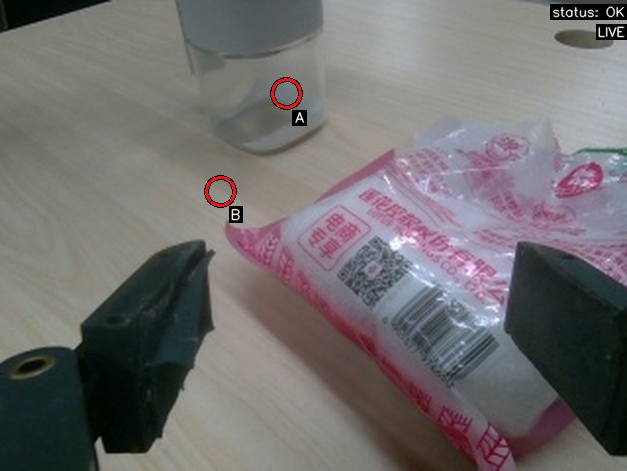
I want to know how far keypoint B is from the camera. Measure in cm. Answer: About 26.2cm.
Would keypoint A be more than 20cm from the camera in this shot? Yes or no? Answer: Yes.
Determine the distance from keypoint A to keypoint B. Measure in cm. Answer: About 7.4cm.
